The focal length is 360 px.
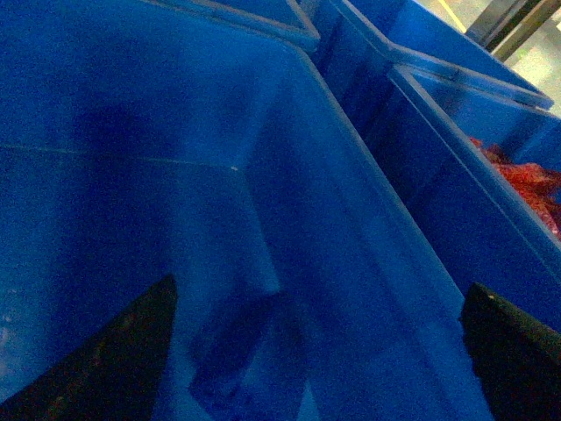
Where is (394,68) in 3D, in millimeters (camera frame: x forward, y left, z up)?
(406, -122, 173)

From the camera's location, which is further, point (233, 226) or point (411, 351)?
point (233, 226)

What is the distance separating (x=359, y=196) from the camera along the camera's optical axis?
0.23 metres

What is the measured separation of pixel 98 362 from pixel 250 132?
33.8 centimetres

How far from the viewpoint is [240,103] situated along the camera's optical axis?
36.0 centimetres

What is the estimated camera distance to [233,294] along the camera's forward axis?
1.023 ft

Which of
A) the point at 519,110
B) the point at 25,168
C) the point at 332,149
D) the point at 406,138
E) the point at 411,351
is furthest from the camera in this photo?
the point at 519,110

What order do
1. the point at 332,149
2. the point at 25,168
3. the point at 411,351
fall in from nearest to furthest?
1. the point at 411,351
2. the point at 332,149
3. the point at 25,168

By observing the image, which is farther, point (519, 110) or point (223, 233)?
point (519, 110)

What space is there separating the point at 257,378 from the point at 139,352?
0.519 feet

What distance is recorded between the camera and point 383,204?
0.21 metres

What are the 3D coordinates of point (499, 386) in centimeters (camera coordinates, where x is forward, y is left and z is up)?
(8.3, -5.0, -4.0)

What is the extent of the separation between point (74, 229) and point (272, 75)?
8.90 inches

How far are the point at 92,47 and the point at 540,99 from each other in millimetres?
600

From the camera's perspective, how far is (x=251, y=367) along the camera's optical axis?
0.727ft

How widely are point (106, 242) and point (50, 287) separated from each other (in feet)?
0.18

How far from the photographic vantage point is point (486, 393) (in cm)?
8.8

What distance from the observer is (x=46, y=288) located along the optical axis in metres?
0.26

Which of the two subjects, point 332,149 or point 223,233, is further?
point 223,233

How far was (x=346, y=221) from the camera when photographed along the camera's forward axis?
9.65 inches

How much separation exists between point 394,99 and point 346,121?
17.3cm

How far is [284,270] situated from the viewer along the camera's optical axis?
32.3 cm

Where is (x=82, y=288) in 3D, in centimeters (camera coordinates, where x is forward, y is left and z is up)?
(26.9, 15.7, -5.4)
